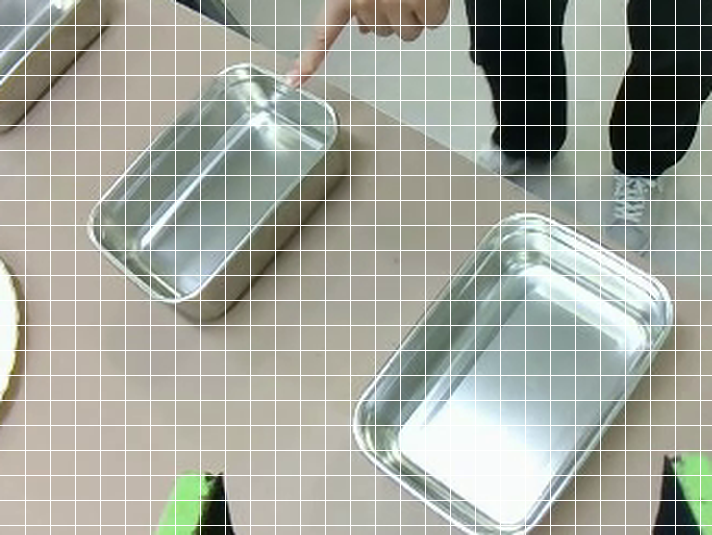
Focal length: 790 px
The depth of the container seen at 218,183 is 62 cm.
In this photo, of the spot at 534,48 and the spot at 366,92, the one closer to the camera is the spot at 534,48.
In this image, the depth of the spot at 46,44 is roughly 69 cm.
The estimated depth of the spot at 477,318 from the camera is 51 cm.
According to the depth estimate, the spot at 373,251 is 56 cm from the camera.
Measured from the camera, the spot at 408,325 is 53 cm away.
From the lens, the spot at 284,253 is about 58 cm away.
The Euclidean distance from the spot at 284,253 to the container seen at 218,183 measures 9 cm.
